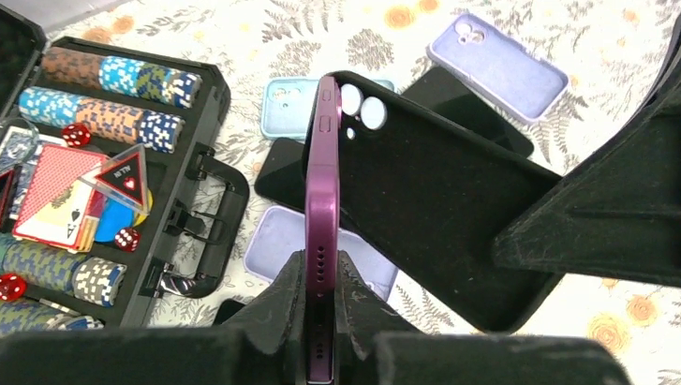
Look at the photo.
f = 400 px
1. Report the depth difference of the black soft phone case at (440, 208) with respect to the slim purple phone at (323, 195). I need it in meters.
0.084
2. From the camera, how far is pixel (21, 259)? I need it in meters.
0.349
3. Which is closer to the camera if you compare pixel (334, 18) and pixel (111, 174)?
pixel (111, 174)
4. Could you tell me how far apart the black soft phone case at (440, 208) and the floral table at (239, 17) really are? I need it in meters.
0.442
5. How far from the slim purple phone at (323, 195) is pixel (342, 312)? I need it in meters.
0.027
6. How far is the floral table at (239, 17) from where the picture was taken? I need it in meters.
0.515
